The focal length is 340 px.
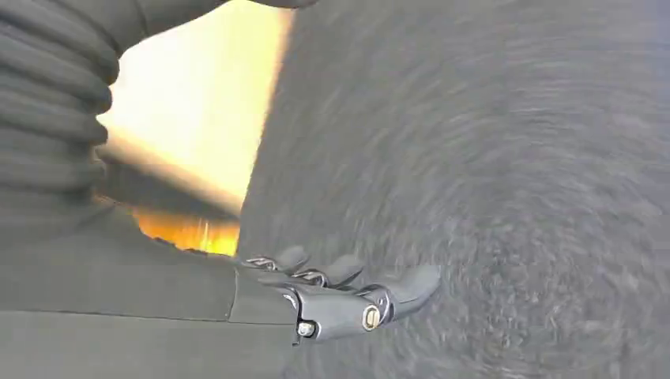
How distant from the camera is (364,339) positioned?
0.83 m

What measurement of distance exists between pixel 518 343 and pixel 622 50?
79.2cm

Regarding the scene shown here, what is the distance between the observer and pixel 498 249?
0.81 meters

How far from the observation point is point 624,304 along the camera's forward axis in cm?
69.1

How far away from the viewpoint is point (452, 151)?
0.89 meters

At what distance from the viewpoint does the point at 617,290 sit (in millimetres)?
703

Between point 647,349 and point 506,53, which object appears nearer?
point 647,349

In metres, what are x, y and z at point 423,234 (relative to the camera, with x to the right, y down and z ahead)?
(0.225, 0.111, 0.878)

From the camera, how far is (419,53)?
989 mm

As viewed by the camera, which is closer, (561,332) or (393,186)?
(561,332)

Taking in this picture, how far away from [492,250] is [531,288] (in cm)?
11.4

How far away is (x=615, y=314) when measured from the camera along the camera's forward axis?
0.69 m

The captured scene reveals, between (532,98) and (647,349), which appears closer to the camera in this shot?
(647,349)

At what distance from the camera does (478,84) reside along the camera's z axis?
35.83 inches

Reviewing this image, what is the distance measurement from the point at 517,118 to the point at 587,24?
1.101 feet

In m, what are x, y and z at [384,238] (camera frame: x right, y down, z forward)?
(0.131, 0.127, 0.924)

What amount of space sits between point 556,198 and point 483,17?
53.5 centimetres

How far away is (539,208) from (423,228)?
275 millimetres

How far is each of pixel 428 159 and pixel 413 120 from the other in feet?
0.42

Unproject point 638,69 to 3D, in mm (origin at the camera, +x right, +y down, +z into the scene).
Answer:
(764, -308, 854)

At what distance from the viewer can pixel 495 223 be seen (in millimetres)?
820
